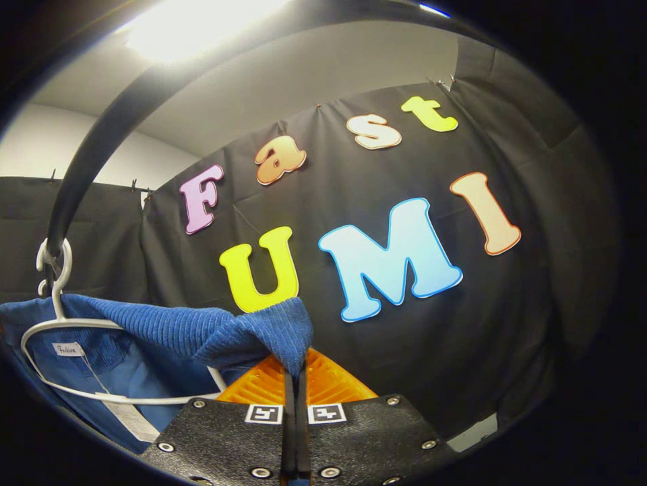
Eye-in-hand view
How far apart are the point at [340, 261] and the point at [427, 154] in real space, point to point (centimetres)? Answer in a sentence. It comes to 50.1 cm.
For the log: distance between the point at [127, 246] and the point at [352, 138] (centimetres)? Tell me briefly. About 119.5 cm, straight-line.
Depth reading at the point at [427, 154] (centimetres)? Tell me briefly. Approximately 60.8 cm.
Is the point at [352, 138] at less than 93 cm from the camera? Yes
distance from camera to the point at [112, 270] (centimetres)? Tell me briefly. 65.1 cm, roughly.
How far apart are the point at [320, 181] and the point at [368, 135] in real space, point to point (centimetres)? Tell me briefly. ~27.0 cm
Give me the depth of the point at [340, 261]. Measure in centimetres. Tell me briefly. Close to 60.8 cm.
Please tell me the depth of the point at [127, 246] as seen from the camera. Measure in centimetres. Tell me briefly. Depth: 76.9 cm.
